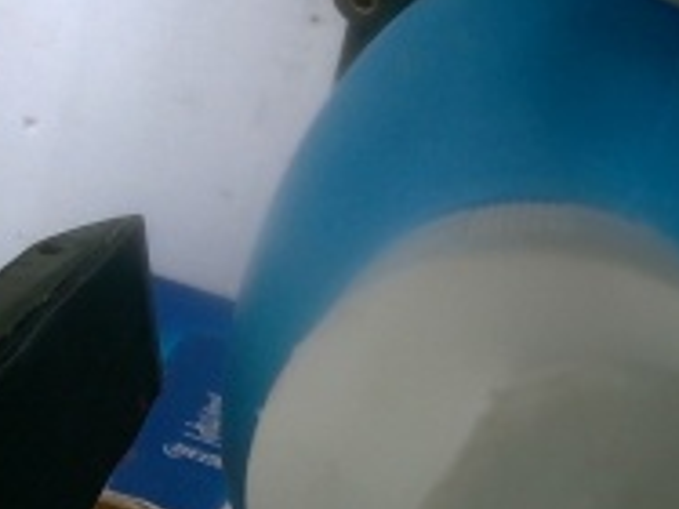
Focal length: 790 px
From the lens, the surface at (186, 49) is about 15 in away.
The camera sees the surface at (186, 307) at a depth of 15 in.
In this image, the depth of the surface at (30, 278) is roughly 4 in.
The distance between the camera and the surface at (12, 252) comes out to 17 in.
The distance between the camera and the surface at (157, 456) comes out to 11 in.
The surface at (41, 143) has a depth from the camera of 16 in.
